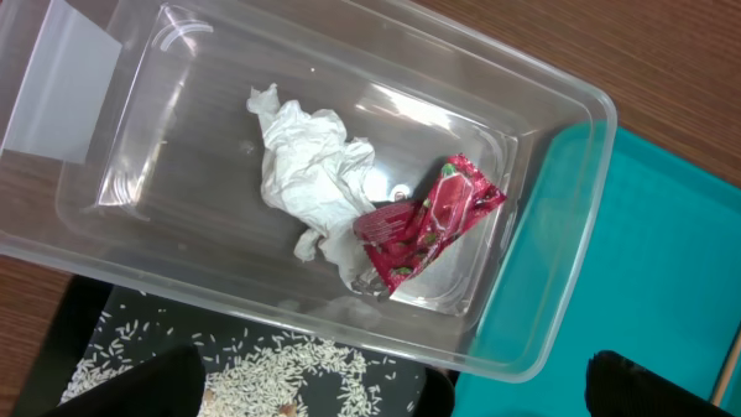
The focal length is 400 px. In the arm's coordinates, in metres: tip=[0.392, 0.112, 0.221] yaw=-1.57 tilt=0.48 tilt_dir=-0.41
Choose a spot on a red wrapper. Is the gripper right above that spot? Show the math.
Red wrapper: pixel (408, 230)
Going straight down, the gripper lands at: (339, 264)
Offset right in the picture ≈ 0.048 m
Offset up in the picture ≈ 0.025 m
Picture right, in the arm's axes = (cos(yaw), sin(yaw)) = (cos(-1.57), sin(-1.57)) = (0.001, -1.000)
Picture up, in the arm's axes = (-sin(yaw), cos(yaw)) = (1.000, 0.001)
Move = offset right * picture right + offset up * picture up = 0.048 * (0.001, -1.000) + 0.025 * (1.000, 0.001) = (0.025, -0.048) m
Goal = tip + move = (0.392, 0.112) + (0.025, -0.048) = (0.417, 0.064) m
Distance to move = sqrt(0.025^2 + (-0.048)^2) = 0.054 m
Lined up (within 0.02 m)? 0.054 >= 0.02, so no
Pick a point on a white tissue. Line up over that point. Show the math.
White tissue: pixel (314, 166)
Going straight down, the gripper lands at: (339, 264)
Offset right in the picture ≈ -0.019 m
Offset up in the picture ≈ 0.067 m
Picture right, in the arm's axes = (cos(yaw), sin(yaw)) = (cos(-1.57), sin(-1.57)) = (0.001, -1.000)
Picture up, in the arm's axes = (-sin(yaw), cos(yaw)) = (1.000, 0.001)
Move = offset right * picture right + offset up * picture up = -0.019 * (0.001, -1.000) + 0.067 * (1.000, 0.001) = (0.067, 0.019) m
Goal = tip + move = (0.392, 0.112) + (0.067, 0.019) = (0.459, 0.131) m
Distance to move = sqrt(0.067^2 + 0.019^2) = 0.070 m
Lined up before moving (within 0.02 m)? 0.070 >= 0.02, so no
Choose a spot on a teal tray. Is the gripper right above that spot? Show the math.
Teal tray: pixel (688, 257)
Going straight down, the gripper lands at: (339, 264)
Offset right in the picture ≈ 0.335 m
Offset up in the picture ≈ -0.001 m
Picture right, in the arm's axes = (cos(yaw), sin(yaw)) = (cos(-1.57), sin(-1.57)) = (0.001, -1.000)
Picture up, in the arm's axes = (-sin(yaw), cos(yaw)) = (1.000, 0.001)
Move = offset right * picture right + offset up * picture up = 0.335 * (0.001, -1.000) + (-0.001) * (1.000, 0.001) = (-0.001, -0.335) m
Goal = tip + move = (0.392, 0.112) + (-0.001, -0.335) = (0.391, -0.223) m
Distance to move = sqrt((-0.001)^2 + (-0.335)^2) = 0.335 m
Lined up (within 0.02 m)? 0.335 >= 0.02, so no
